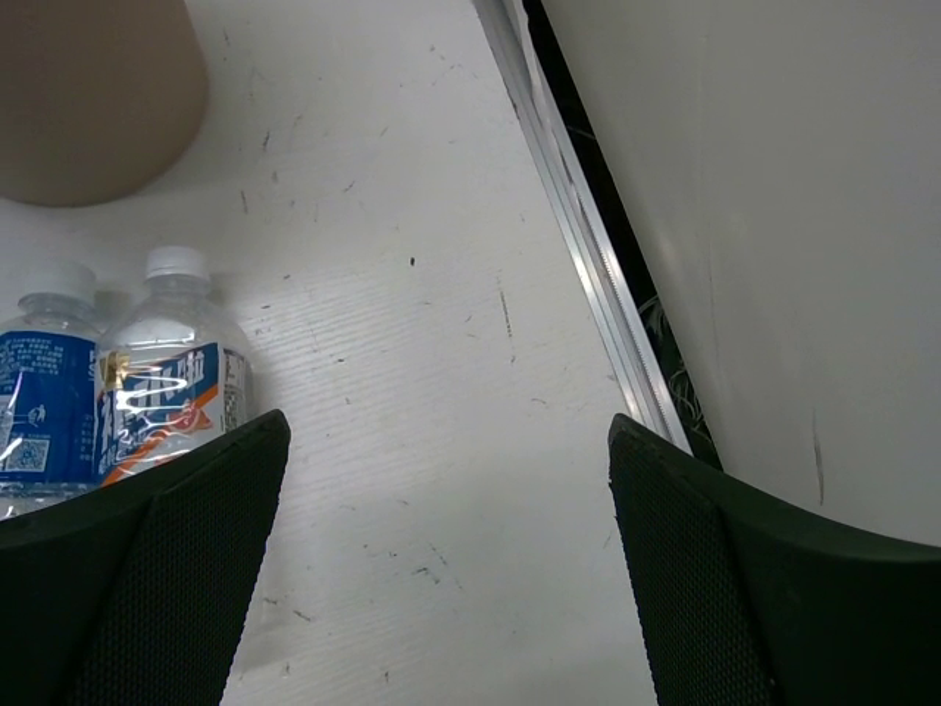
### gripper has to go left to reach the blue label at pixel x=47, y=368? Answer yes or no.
yes

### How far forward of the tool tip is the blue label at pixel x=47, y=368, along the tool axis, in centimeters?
7.8

